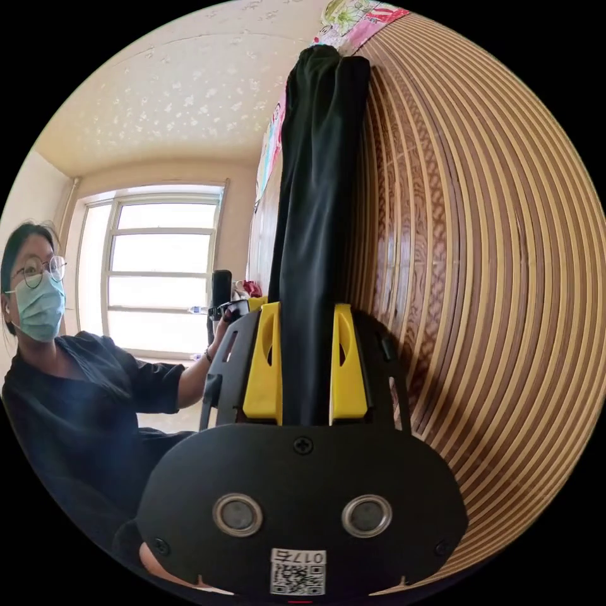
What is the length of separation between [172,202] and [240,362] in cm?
232.0

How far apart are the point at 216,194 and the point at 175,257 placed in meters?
0.82

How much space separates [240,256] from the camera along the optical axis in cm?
154.5

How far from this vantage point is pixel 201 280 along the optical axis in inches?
65.85

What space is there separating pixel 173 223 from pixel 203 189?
50.2 centimetres

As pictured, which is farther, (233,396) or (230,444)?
(233,396)

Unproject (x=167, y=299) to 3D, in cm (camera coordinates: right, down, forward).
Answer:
(-146.6, -10.2, 157.6)

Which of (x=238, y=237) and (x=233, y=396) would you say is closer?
(x=233, y=396)

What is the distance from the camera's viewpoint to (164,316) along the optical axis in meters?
1.59

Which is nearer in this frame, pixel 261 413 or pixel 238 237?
pixel 261 413

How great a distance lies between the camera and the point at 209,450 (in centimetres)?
4.0

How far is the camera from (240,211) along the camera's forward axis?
148.9cm

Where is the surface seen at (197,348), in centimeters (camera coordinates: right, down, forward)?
(-117.7, 44.2, 174.0)

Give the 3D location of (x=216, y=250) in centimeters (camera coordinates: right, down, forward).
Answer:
(-81.0, -54.8, 148.5)

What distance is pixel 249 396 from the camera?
0.06m

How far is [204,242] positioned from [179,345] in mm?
1168

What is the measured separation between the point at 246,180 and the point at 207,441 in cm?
201.1

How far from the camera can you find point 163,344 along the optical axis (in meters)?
1.61

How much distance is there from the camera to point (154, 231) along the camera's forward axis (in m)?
1.42

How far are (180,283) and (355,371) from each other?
2.05 meters

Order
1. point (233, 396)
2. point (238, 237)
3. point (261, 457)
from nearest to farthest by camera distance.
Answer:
point (261, 457), point (233, 396), point (238, 237)

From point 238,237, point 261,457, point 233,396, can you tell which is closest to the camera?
point 261,457

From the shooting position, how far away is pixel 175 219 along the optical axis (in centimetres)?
150.1
